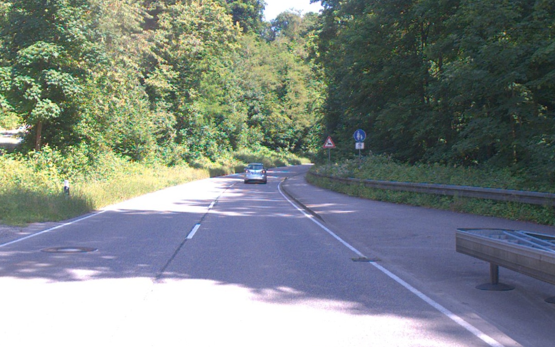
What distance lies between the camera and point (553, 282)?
7508 mm

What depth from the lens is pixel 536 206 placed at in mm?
19987

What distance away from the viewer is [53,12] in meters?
26.6

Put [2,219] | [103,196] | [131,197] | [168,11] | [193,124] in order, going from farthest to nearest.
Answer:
1. [193,124]
2. [168,11]
3. [131,197]
4. [103,196]
5. [2,219]

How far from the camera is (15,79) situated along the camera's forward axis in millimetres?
26396

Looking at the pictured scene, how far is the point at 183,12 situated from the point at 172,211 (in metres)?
41.8

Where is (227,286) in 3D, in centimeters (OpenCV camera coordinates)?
(-66, 142, 979)

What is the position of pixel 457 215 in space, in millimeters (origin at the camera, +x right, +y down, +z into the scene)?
(5298, 1177, 22053)

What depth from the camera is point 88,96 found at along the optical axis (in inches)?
1206

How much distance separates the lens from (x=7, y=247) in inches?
543

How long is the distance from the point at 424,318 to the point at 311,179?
147ft

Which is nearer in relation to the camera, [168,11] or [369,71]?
[369,71]

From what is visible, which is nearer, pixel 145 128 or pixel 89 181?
pixel 89 181

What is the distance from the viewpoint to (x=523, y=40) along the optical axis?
26.2 meters

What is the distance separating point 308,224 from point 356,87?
29458mm

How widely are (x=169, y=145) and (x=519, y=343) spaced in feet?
208

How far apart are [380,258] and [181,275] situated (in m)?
4.25

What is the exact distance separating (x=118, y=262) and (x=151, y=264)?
62cm

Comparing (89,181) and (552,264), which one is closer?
(552,264)

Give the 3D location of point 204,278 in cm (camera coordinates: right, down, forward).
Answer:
(-105, 142, 1056)

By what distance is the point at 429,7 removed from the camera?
117 feet

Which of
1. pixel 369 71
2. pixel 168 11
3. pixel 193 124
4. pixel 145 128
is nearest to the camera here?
pixel 369 71

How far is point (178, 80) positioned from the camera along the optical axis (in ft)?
221
